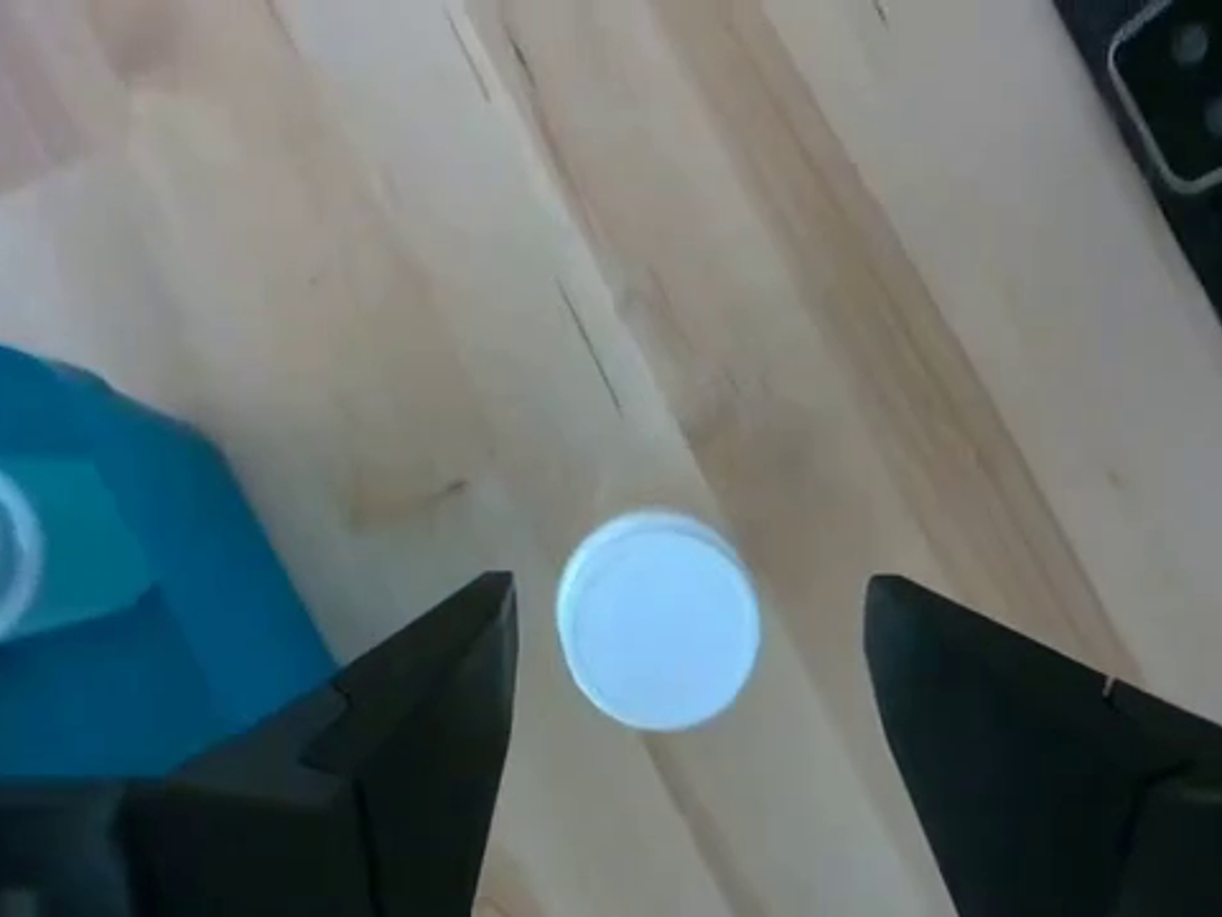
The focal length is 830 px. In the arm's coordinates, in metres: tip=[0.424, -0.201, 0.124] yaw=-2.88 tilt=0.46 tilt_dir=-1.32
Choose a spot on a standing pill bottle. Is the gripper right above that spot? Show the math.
Standing pill bottle: at (660, 620)
Going straight down, the gripper lands at: (677, 597)
Offset right in the image ≈ -0.003 m
Offset up in the image ≈ -0.004 m
Image right, in the arm's axes = (cos(yaw), sin(yaw)) = (cos(-2.88), sin(-2.88)) = (-0.966, -0.259)
Image up, in the arm's axes = (-sin(yaw), cos(yaw)) = (0.259, -0.966)
Move = offset right * image right + offset up * image up = -0.003 * (-0.966, -0.259) + (-0.004) * (0.259, -0.966) = (0.002, 0.005) m
Goal = tip + move = (0.424, -0.201) + (0.002, 0.005) = (0.426, -0.196) m
Distance to move = sqrt(0.002^2 + 0.005^2) = 0.005 m
Lined up (within 0.02 m)? 0.005 < 0.02, so yes
